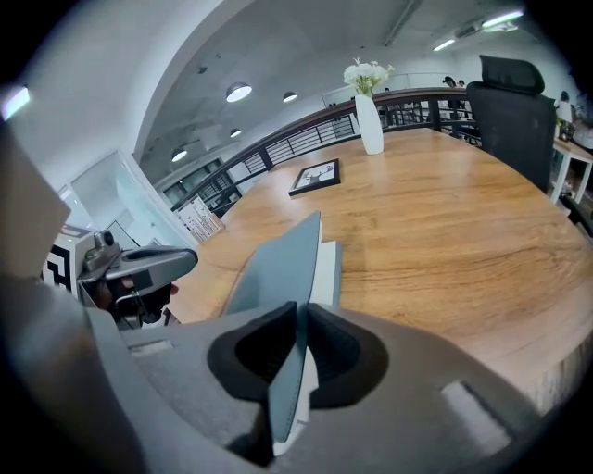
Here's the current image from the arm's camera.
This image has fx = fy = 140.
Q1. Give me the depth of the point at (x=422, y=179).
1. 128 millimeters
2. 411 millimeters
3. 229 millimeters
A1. 3

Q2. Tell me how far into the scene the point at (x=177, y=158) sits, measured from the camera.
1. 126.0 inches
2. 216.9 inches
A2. 1

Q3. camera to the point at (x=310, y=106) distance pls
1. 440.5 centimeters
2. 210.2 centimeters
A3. 1

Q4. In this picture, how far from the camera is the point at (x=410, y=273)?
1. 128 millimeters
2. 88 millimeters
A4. 1

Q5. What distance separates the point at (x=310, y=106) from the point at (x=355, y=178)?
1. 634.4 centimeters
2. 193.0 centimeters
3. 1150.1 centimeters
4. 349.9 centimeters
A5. 1

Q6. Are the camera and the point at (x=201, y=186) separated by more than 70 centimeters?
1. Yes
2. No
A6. 1

